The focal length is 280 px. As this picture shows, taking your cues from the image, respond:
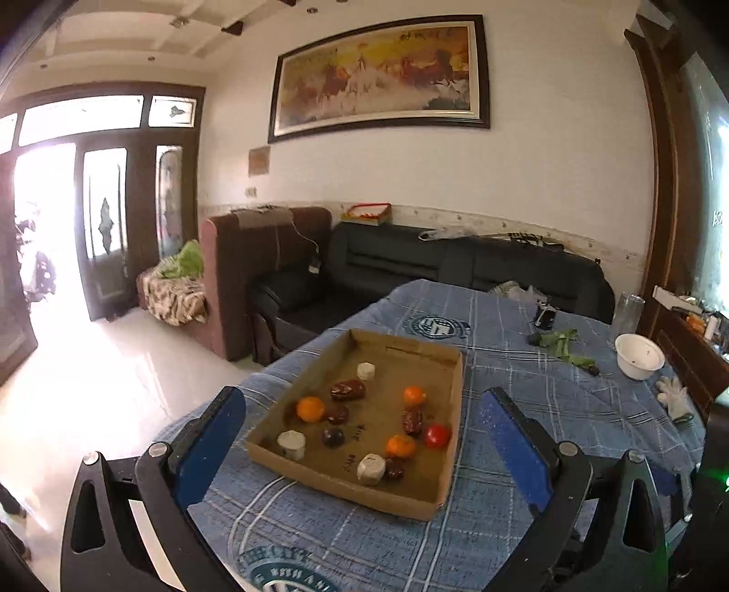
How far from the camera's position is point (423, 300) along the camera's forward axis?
75.1 cm

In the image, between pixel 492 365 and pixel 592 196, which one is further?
pixel 592 196

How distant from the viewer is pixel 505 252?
138.3 centimetres

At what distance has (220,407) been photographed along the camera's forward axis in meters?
0.084

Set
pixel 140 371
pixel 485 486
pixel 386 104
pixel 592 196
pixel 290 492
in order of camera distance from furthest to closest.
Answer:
pixel 386 104
pixel 140 371
pixel 592 196
pixel 485 486
pixel 290 492

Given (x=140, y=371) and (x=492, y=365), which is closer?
(x=492, y=365)

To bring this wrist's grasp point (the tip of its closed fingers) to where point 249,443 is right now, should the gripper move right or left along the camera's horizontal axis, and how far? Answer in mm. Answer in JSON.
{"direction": "left", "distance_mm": 114}

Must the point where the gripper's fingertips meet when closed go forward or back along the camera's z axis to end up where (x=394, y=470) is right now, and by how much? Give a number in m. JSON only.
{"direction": "forward", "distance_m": 0.117}

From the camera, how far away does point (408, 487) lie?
9.51 inches

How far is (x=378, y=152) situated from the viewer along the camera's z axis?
1.759m

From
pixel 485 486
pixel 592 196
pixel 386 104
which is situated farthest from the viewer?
pixel 386 104

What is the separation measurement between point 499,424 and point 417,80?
2.099 metres

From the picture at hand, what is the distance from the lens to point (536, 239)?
1397 millimetres

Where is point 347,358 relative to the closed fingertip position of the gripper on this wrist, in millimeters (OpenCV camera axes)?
(-25, 53, 336)

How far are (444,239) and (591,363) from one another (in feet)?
3.932

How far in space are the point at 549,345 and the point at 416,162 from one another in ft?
5.058

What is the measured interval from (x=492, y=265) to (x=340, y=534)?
1.474 meters

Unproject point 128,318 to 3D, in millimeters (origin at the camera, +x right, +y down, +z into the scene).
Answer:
(-2325, 114, 2052)

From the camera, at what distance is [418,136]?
5.222ft

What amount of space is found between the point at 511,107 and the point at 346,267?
1519 mm

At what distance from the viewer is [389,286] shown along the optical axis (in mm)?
1601

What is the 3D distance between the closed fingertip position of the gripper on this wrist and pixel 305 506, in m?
0.171

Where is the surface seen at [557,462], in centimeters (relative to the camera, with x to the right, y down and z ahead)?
(5.5, 4.4, 5.6)

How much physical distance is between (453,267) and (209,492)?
149.2 centimetres

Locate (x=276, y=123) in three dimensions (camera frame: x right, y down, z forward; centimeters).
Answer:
(-78.4, -166.0, 206.5)

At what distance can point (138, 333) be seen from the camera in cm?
183.7

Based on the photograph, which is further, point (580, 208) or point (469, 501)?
point (580, 208)
